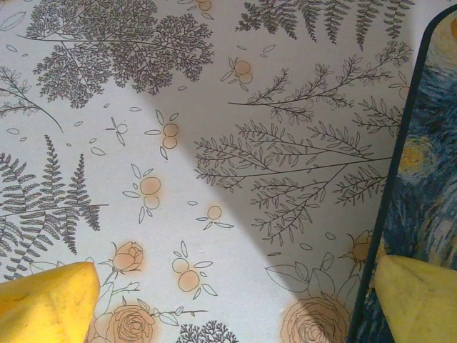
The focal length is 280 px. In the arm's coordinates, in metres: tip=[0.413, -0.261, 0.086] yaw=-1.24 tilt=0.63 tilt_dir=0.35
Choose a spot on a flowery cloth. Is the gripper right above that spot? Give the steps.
Flowery cloth: pixel (197, 146)
Spot straight below the gripper: (237, 251)
Gap right in the image ≈ -0.025 m
Gap up in the image ≈ 0.063 m
Image right, in the arm's axes = (cos(yaw), sin(yaw)) = (cos(-1.24), sin(-1.24)) = (0.325, -0.946)
Image up, in the arm's axes = (-sin(yaw), cos(yaw)) = (0.946, 0.325)
Move = gap right × image right + gap up × image up = -0.025 × (0.325, -0.946) + 0.063 × (0.946, 0.325) = (0.051, 0.044) m
New position = tip + move = (0.413, -0.261) + (0.051, 0.044) = (0.464, -0.217) m
Length of the move = √(0.051² + 0.044²) = 0.067 m
Lined up (within 0.02 m)? 0.067 ≥ 0.02, so no
